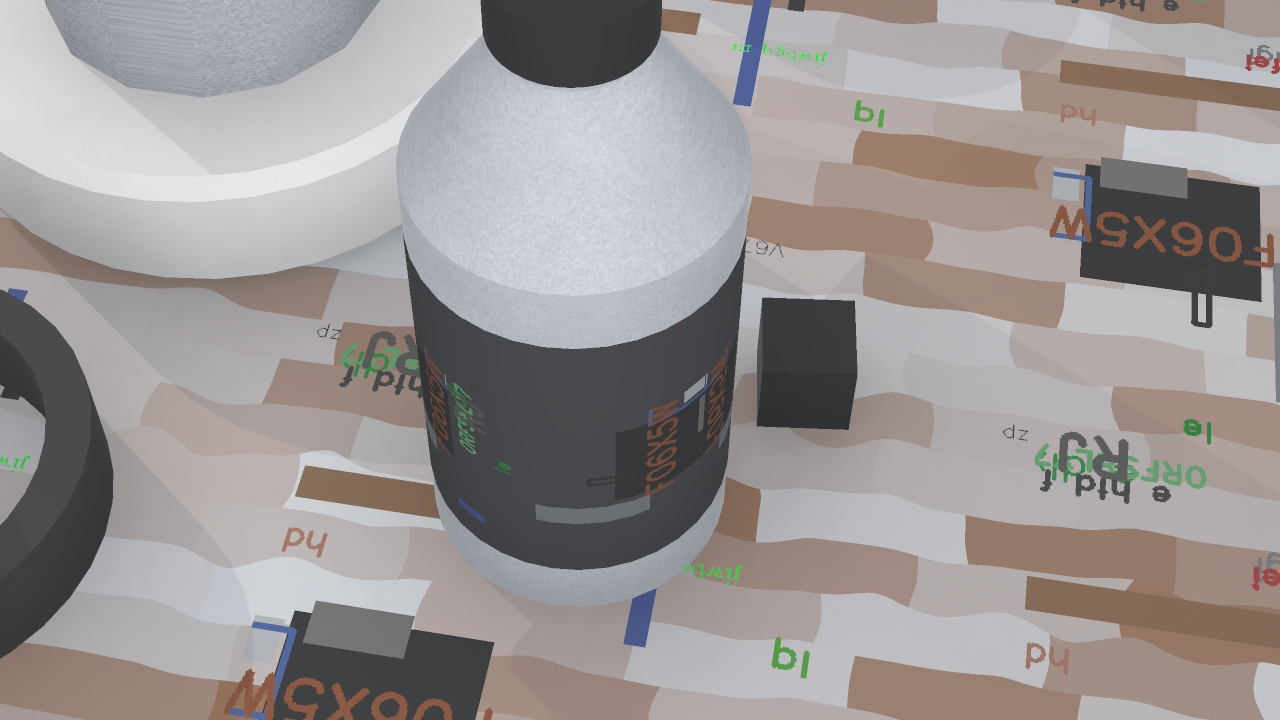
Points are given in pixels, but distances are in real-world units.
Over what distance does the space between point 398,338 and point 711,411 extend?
10.4 cm

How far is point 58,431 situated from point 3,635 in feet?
0.142

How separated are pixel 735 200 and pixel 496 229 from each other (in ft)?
0.143

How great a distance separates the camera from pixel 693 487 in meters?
0.409

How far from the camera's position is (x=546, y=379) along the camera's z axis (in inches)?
14.29

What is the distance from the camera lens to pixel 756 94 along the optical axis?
51.9 cm

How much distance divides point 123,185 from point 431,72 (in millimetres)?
75

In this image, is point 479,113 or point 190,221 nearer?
point 479,113

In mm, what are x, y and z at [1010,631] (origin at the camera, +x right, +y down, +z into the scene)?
(78, 57, 424)

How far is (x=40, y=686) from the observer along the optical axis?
0.413 meters

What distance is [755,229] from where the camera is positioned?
1.611ft

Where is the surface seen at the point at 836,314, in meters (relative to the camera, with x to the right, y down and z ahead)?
(0.044, -0.010, 0.449)

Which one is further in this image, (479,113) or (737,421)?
(737,421)

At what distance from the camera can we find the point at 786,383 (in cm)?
44.2

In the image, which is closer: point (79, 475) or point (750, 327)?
point (79, 475)

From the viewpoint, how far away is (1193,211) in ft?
1.629

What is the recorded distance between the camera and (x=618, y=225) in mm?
341

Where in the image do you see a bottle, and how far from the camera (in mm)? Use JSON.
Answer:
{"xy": [576, 296], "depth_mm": 344}
